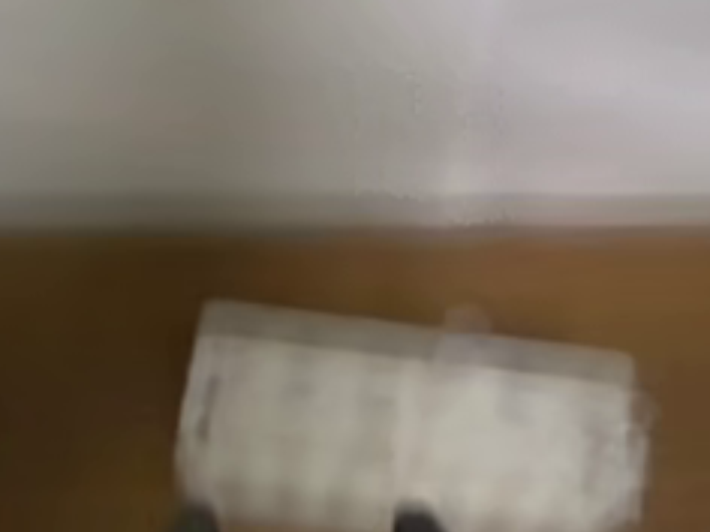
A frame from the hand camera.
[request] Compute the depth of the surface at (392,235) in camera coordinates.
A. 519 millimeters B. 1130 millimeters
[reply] A. 519 millimeters
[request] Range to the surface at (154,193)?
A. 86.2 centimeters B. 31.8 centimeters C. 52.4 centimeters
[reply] C. 52.4 centimeters
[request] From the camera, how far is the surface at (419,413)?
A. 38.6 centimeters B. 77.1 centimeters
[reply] A. 38.6 centimeters
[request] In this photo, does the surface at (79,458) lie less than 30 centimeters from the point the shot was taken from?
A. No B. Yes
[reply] A. No
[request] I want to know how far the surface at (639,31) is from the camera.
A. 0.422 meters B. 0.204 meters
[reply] A. 0.422 meters
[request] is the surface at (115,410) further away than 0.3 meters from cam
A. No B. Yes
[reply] B. Yes
